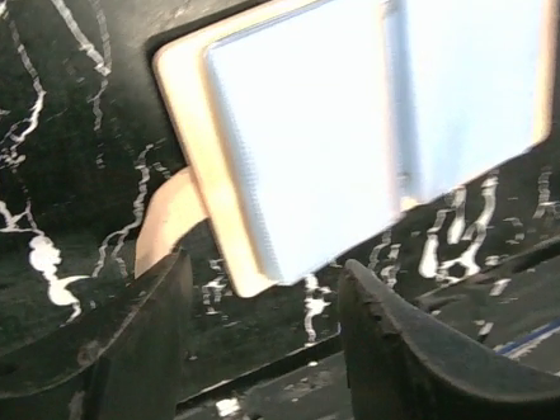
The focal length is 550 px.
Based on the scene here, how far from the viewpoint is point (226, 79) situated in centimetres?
16.2

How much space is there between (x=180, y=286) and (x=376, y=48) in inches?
4.09

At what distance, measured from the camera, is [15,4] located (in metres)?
0.13

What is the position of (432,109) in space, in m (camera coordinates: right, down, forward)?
(0.057, -0.038, 0.207)

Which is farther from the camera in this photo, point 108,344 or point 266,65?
point 266,65

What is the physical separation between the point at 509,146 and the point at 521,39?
4.8 cm

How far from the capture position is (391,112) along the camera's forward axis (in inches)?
7.86

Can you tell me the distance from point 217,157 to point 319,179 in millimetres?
39

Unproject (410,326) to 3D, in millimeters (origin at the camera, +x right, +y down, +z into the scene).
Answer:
(22, 20, 94)

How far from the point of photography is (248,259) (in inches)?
8.06

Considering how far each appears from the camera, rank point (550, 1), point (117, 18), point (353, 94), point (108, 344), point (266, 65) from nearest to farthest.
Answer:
point (108, 344) → point (117, 18) → point (266, 65) → point (353, 94) → point (550, 1)

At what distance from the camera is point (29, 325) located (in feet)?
0.58

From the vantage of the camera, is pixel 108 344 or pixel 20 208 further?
pixel 20 208

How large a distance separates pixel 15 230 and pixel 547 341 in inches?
13.55

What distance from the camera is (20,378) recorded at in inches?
2.62

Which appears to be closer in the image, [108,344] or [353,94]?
[108,344]

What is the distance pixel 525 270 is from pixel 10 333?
0.880 feet

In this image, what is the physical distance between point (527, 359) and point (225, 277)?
0.847ft

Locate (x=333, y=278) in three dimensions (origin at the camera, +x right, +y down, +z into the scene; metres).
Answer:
(0.023, 0.029, 0.239)

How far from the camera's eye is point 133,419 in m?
0.09

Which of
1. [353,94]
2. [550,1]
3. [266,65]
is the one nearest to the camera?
[266,65]

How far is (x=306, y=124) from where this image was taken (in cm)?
18.2

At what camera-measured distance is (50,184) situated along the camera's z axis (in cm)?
15.9
